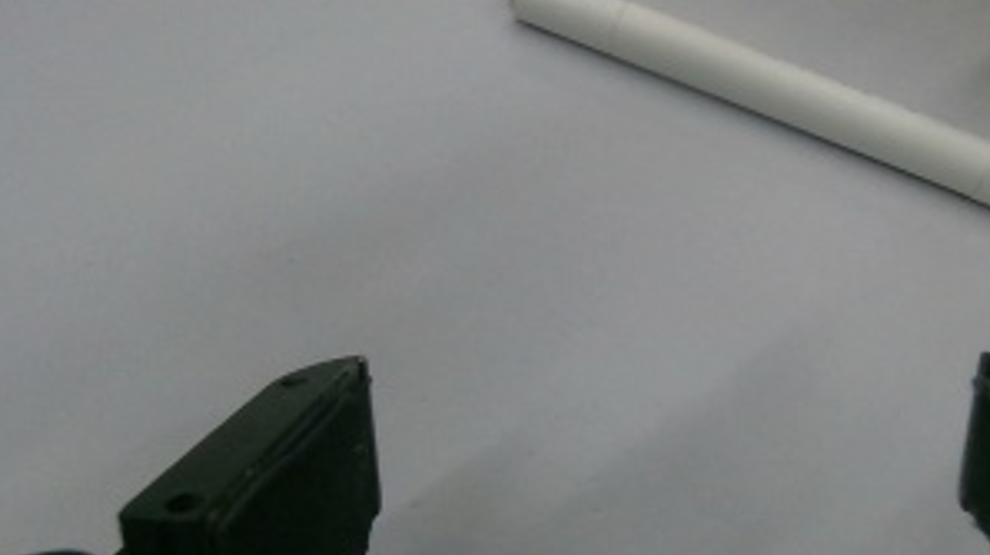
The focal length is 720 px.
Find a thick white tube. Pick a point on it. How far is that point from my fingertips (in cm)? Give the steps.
Where the fingertips would meet: pixel (657, 397), depth ≈ 11.4 cm
Thick white tube: pixel (636, 34), depth ≈ 17.5 cm
Ahead = object depth − fingertip depth = 17.5 − 11.4 = 6.1 cm
Right of the fingertips ≈ 0.0 cm
Down from the fingertips ≈ -8.4 cm
Total distance = √(ahead² + right² + down²) = √(6.1² + 0.0² + (-8.4)²) = 10.4 cm
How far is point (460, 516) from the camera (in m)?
0.123
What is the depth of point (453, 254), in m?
0.148
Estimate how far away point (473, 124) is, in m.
0.166
